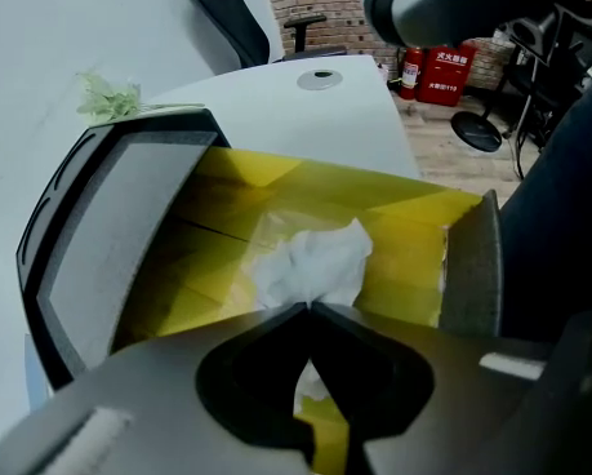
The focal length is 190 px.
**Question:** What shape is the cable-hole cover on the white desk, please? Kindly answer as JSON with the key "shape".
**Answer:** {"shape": "round"}

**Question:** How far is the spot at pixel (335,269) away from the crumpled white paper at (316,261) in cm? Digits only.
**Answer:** 1.3

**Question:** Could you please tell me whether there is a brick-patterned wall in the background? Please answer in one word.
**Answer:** Yes

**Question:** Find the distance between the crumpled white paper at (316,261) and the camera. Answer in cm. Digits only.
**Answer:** 12.4

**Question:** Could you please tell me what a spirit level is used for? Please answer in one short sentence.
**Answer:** A spirit level is used to check whether a surface is perfectly horizontal or vertical.

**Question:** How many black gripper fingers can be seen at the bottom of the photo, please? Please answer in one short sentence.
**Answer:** There are two black gripper fingers.

